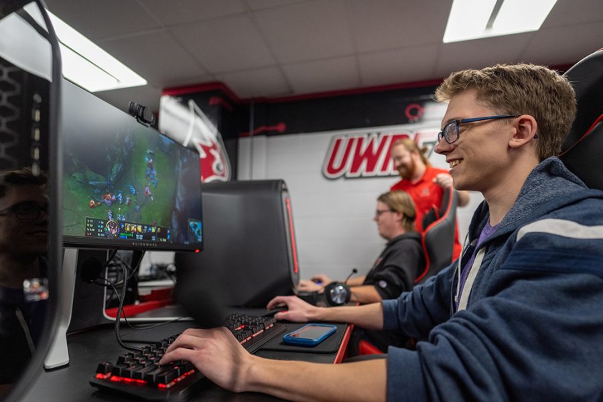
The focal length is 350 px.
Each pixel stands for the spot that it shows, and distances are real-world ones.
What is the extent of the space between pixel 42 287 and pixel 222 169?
130 inches

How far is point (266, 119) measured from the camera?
385 cm

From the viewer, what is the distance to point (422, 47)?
2904 millimetres

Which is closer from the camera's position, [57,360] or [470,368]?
[470,368]

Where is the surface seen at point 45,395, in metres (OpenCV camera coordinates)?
(-0.35, 0.27, 0.49)

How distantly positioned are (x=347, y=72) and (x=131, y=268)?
110 inches

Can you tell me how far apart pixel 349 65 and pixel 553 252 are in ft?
9.76

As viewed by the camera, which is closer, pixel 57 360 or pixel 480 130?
pixel 57 360

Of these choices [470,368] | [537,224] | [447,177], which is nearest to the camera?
[470,368]

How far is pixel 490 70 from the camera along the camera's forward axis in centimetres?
84

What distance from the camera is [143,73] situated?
330 centimetres

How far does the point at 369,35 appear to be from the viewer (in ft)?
8.96

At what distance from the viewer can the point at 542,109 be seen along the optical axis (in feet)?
2.64

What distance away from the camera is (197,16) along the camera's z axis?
8.25 feet

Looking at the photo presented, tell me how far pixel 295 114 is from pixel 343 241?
56.5 inches

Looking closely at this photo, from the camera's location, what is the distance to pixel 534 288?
0.48m

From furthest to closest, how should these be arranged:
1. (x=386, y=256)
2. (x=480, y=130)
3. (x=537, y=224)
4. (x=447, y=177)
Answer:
(x=447, y=177)
(x=386, y=256)
(x=480, y=130)
(x=537, y=224)

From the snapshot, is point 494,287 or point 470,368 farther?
point 494,287

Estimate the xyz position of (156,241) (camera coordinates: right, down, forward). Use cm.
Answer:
(-37, 10, 90)

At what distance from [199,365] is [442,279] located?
0.71 m

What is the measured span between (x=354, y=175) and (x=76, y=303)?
2948 mm

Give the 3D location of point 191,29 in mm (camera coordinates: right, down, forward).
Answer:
(-831, -1298, 2672)

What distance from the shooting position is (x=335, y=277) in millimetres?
3518
